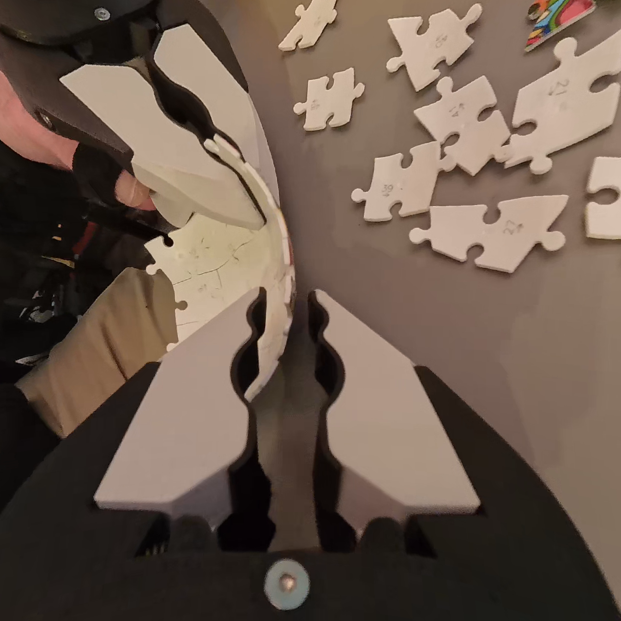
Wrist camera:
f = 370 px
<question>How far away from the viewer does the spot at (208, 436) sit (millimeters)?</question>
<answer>72mm.</answer>
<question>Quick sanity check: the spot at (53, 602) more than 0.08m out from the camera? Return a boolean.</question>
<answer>False</answer>
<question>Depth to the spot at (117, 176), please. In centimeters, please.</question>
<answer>16.4cm.</answer>
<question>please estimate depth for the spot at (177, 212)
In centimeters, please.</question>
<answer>18.2cm.</answer>
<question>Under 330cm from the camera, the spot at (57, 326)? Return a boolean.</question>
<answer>True</answer>
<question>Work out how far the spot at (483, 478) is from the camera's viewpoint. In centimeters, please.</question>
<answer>6.9cm.</answer>
